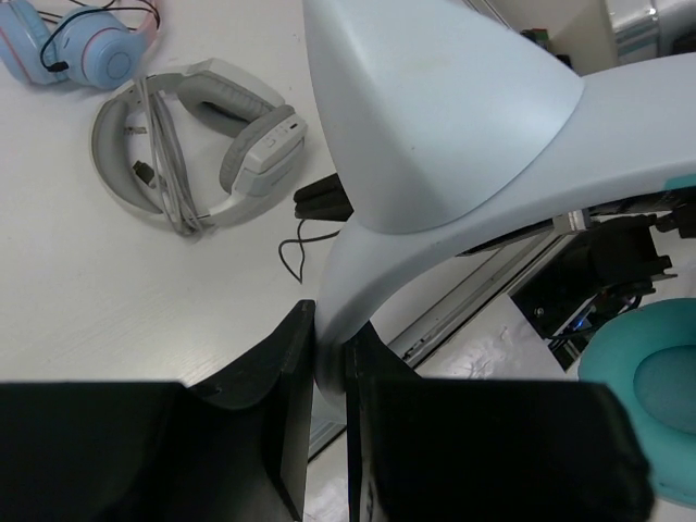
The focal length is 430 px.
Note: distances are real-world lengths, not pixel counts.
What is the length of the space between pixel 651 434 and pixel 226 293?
1.339ft

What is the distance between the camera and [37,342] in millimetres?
423

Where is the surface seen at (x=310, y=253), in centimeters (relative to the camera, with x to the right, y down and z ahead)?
(-4.5, -1.3, 51.5)

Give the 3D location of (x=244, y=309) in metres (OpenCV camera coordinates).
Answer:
(-0.116, 0.050, 0.479)

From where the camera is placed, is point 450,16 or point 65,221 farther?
point 65,221

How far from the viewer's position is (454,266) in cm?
55.6

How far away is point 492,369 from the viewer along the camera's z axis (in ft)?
1.708

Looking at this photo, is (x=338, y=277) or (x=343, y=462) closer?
(x=338, y=277)

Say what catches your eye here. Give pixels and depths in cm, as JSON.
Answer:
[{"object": "pale headband", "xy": [435, 131], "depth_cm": 7.1}]

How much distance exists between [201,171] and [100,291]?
0.176 m

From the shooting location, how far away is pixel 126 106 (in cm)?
48.0

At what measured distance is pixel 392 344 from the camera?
20.10 inches

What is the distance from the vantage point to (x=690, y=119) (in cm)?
6.5

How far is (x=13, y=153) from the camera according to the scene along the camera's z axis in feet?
1.526

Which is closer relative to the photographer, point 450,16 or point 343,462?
point 450,16

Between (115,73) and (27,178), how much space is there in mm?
152

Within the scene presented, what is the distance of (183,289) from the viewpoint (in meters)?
0.469

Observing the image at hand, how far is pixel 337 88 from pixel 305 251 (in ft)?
1.432
